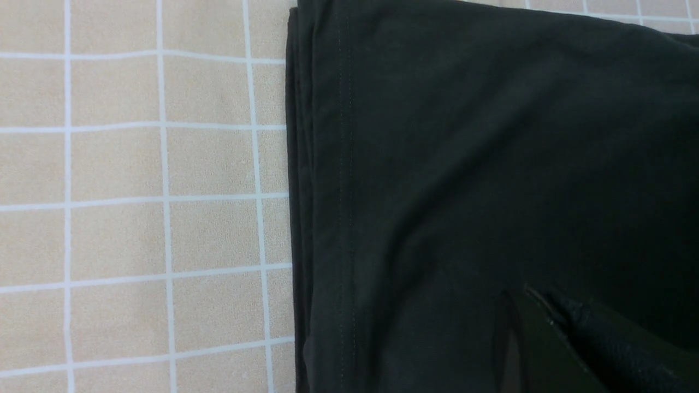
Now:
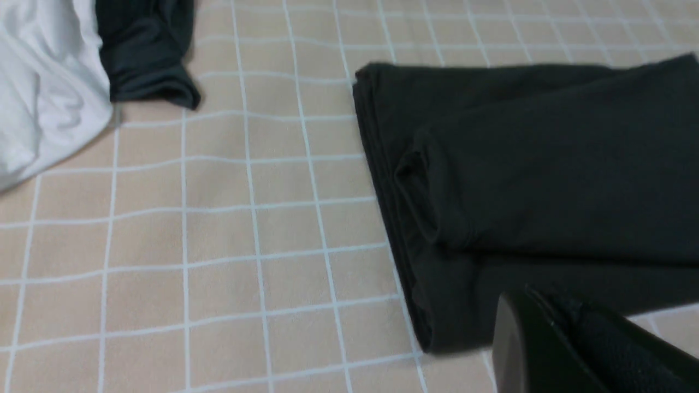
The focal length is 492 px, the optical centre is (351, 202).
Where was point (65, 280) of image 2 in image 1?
[15, 137]
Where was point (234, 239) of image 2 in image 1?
[224, 104]
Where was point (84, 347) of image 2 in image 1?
[45, 222]
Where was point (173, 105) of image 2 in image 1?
out of view
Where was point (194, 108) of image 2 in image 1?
out of view
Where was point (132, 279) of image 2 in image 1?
[98, 144]
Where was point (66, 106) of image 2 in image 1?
out of view
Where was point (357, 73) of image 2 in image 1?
out of view
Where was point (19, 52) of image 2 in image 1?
out of view
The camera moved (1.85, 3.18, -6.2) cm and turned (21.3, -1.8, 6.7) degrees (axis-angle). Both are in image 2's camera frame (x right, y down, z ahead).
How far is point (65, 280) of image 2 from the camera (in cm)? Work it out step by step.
In image 1: (15, 137)
Lens distortion: small
With the camera's turn undone = (15, 137) rotated by (-21.3, 1.8, -6.7) degrees = (31, 362)
Parallax in y = 362 - 280 = 82 px
Pixels from centre = 362 - 202 = 160 px
Depth = (focal length · move down - pixels from centre · move ahead) / parallax = (492 · 3.18 - 160 · (-6.2)) / 82 = (1564.56 - (-992)) / 82 = 2556.56 / 82 = 31.2 cm
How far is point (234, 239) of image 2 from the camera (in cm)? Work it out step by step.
In image 1: (224, 104)
Lens distortion: small
With the camera's turn undone = (224, 104) rotated by (-21.3, 1.8, -6.7) degrees = (241, 303)
Parallax in y = 303 - 239 = 64 px
Pixels from centre = 303 - 202 = 101 px
Depth = (focal length · move down - pixels from centre · move ahead) / parallax = (492 · 3.18 - 101 · (-6.2)) / 64 = (1564.56 - (-626.2)) / 64 = 2190.76 / 64 = 34.2 cm
